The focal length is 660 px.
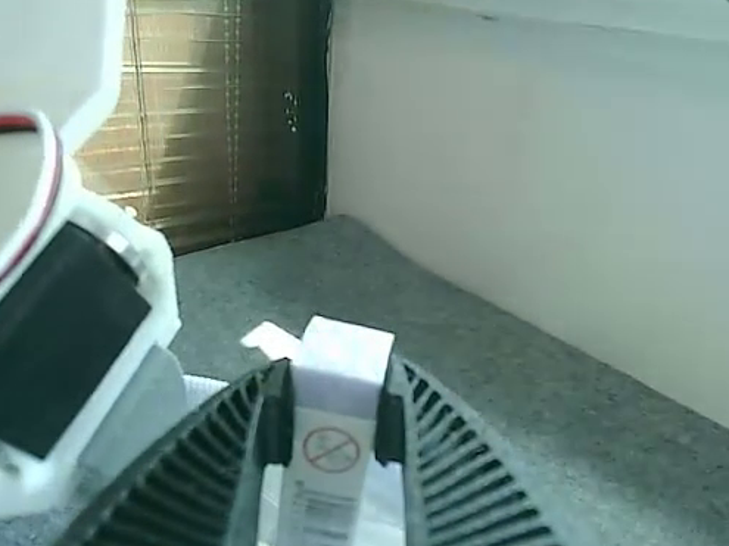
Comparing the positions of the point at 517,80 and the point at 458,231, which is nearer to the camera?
the point at 517,80

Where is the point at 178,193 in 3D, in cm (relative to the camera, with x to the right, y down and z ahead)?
(-19.6, -8.4, 70.2)

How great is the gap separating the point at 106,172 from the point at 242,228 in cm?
16.4

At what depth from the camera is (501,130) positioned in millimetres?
542

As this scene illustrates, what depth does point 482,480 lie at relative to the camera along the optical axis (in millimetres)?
95

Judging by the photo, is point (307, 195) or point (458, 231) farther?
point (307, 195)

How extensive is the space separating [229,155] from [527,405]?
1.398 ft

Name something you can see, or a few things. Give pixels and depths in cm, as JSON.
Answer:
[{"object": "box", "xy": [323, 486], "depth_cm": 13.1}]

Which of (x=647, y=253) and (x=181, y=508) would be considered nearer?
(x=181, y=508)

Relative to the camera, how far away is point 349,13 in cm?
66.5

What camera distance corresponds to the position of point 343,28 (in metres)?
0.680

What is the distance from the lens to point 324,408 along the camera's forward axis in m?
0.125

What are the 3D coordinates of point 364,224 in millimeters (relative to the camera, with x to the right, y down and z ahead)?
(0, -54, 735)

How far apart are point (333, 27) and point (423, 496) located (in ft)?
2.188

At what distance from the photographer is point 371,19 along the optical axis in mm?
639

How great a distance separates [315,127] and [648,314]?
1.364 feet

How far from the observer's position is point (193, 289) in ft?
1.942

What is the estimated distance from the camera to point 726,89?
1.284 ft
